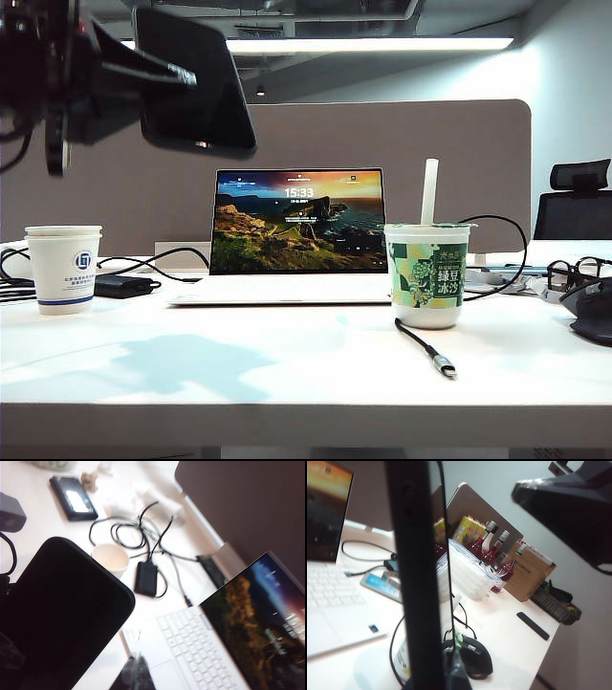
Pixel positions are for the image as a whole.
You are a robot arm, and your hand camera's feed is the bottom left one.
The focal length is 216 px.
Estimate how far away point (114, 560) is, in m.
0.444
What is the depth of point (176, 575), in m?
0.589
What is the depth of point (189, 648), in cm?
45.4
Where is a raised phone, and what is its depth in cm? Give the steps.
Location: (61, 614)
Endpoints: (9, 592), (94, 659)
Size in the image = √((94 − 9)² + (659 − 592)²) = 108 px
Physical size ≈ 8.2 cm
Depth = focal length × physical size ÷ size in the image = 216 × 8.2 ÷ 108 = 16.4 cm
